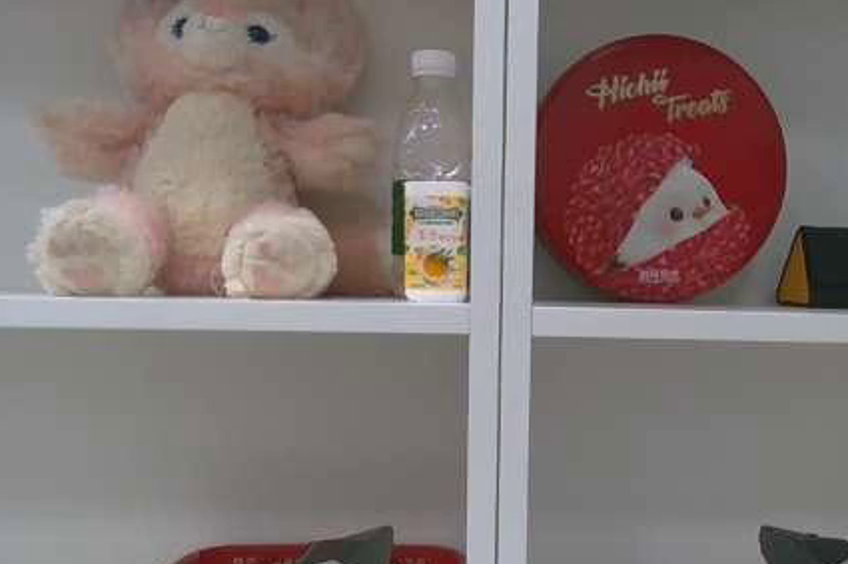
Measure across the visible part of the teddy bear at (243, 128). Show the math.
True span ≈ 24.5 cm
Edge pixels: (39, 124), (374, 131)
Span in pixels = √((374 − 39)² + (131 − 124)²) = 335 px
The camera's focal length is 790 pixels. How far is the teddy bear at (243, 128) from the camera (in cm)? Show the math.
Distance from the camera = focal length × true span / span in pixels = 790 × 24.5 / 335 = 57.8 cm
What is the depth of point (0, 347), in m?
0.692
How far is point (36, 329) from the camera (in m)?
0.693
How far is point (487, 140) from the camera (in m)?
0.470
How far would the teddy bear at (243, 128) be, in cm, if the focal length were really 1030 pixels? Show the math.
Distance from the camera = focal length × true span / span in pixels = 1030 × 24.5 / 335 = 75.3 cm
